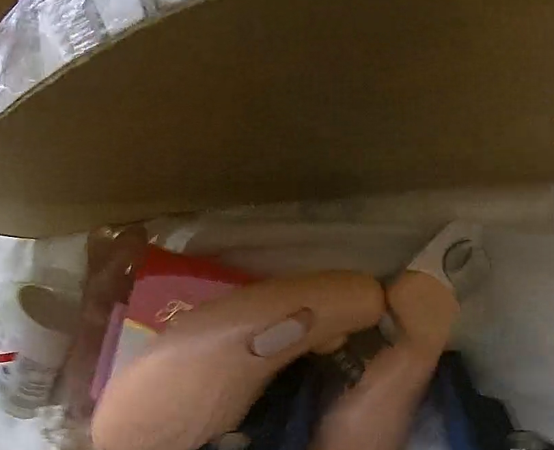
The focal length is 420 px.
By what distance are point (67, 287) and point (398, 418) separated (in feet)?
0.553

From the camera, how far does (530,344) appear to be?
0.286 ft

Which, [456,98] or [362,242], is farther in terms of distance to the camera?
[362,242]

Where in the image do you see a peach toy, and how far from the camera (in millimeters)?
[361, 414], 90 millimeters

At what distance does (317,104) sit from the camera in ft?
0.221

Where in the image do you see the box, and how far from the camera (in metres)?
(306,72), 0.058 metres

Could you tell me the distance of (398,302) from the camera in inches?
3.81

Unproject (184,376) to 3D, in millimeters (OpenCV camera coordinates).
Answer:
(-21, 32, 87)

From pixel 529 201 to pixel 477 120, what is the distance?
45 millimetres

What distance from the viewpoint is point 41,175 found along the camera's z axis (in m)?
0.101

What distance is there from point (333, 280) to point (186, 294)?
51 mm

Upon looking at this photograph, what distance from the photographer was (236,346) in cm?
8.9

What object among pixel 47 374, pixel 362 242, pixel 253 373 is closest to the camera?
pixel 253 373

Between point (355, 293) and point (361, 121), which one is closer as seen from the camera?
point (361, 121)

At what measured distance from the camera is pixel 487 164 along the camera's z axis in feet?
0.290

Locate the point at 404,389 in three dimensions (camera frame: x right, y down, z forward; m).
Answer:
(0.029, 0.039, 0.091)

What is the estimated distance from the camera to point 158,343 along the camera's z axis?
93 millimetres

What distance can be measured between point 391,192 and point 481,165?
1.19 inches

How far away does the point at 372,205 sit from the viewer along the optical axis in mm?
119
